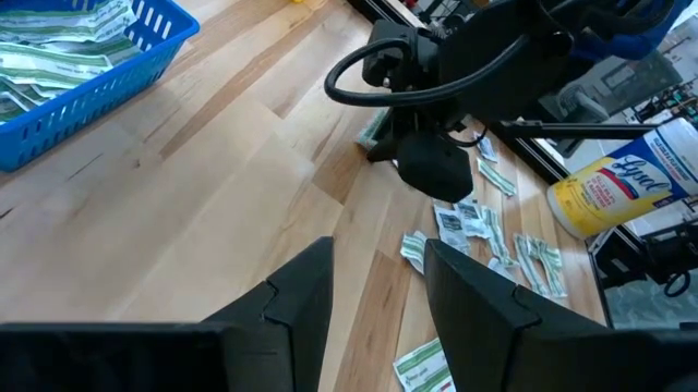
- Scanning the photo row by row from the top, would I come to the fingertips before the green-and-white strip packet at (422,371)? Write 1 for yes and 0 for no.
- 1.
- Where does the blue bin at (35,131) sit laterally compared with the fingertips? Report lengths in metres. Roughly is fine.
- Roughly 0.17 metres left for the blue bin at (35,131).
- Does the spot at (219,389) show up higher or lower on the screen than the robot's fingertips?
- The spot at (219,389) is lower in the image.
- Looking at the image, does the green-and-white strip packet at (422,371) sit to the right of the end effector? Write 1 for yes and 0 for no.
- 1
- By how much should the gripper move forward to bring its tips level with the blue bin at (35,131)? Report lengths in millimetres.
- Something like 77 millimetres.
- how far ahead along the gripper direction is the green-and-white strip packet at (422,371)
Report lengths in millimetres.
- Estimated 120 millimetres.
